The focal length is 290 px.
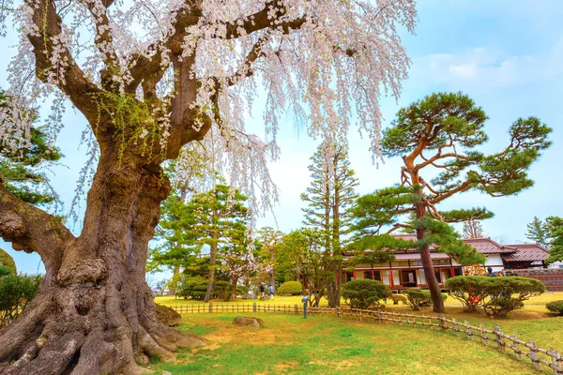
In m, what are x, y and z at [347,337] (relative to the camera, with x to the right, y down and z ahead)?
(1.55, 3.52, 6.84)

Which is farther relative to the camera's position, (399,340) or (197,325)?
(197,325)

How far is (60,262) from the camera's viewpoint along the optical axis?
4.62 m

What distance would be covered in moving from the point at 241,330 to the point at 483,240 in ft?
75.2

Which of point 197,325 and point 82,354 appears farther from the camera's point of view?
point 197,325

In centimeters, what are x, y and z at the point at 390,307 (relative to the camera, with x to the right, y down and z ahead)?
(505, 557, 1352)

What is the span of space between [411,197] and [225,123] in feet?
25.1

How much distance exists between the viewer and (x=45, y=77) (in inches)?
183

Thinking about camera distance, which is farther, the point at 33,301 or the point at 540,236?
the point at 540,236

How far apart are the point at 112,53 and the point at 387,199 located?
8.97 m

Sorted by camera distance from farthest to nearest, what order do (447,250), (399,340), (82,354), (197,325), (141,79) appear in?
(447,250) → (197,325) → (399,340) → (141,79) → (82,354)

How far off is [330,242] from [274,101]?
872cm

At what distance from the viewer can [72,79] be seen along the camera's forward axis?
15.5ft

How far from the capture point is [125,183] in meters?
4.70

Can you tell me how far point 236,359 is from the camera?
4.82m

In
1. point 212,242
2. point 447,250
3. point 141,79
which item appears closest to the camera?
point 141,79

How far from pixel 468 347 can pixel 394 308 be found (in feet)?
24.5

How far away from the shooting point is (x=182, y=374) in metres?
4.07

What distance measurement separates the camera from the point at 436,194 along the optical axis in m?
12.1

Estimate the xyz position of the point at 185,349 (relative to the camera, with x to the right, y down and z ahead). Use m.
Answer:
(-1.74, 2.92, 5.29)

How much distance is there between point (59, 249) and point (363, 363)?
5279mm

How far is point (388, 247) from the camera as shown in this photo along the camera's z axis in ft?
36.4

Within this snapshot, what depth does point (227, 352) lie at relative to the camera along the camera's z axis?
5.25 metres
